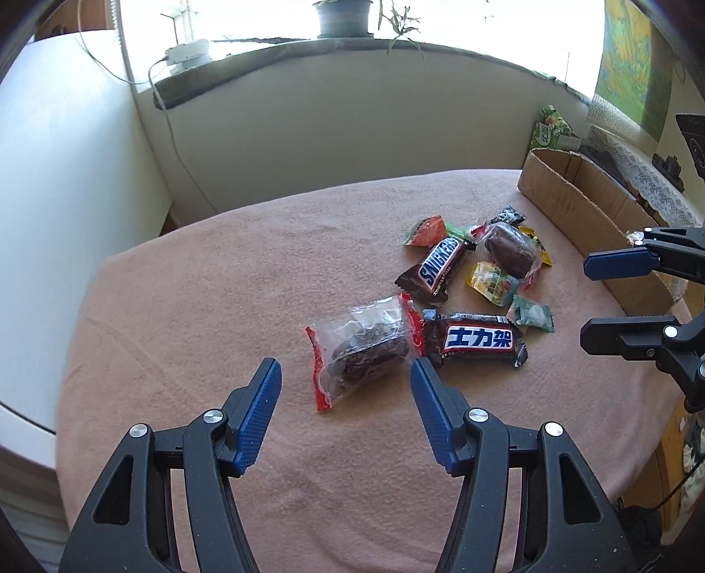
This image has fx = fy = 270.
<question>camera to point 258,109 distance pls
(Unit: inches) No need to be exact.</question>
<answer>19 in</answer>
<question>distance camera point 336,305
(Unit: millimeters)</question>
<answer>200 mm</answer>
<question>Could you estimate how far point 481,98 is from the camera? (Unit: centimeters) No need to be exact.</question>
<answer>58 cm</answer>
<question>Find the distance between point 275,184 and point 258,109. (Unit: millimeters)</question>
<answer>210 mm</answer>
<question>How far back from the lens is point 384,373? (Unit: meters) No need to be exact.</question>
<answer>0.16 m</answer>
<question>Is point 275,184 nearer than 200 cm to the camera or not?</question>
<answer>Yep</answer>
